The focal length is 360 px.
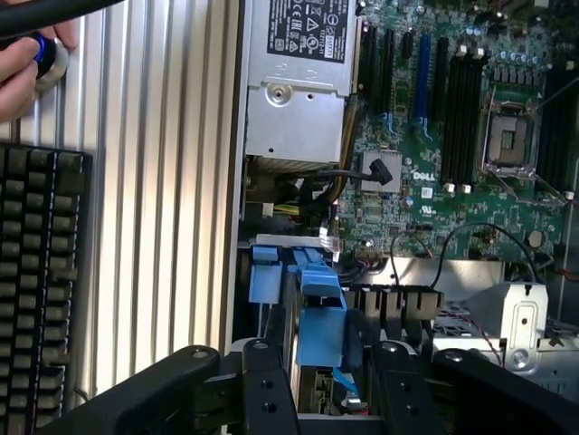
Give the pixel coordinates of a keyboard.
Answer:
[36,273]

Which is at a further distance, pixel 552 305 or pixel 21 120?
pixel 552 305

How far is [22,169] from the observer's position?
329 mm

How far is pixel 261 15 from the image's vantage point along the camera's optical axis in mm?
220

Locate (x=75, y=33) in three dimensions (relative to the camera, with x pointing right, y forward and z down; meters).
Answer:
(-0.215, 0.355, -0.189)

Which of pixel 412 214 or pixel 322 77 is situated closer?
pixel 322 77

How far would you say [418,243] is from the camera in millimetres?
411

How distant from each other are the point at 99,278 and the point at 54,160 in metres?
0.130

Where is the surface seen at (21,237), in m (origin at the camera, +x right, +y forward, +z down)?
(-0.255, 0.335, 0.016)

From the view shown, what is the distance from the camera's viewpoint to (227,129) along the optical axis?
391mm

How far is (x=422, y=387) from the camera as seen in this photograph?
86 mm

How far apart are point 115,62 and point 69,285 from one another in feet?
0.763

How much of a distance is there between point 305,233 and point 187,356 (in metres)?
0.232

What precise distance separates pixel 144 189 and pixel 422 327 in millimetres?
316

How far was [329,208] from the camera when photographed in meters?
0.340

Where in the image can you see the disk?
(321, 313)

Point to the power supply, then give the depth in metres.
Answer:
(294,109), 0.229 metres

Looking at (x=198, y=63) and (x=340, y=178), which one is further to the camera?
(x=198, y=63)

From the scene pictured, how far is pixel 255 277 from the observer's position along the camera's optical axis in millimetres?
244

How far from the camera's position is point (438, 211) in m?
0.413
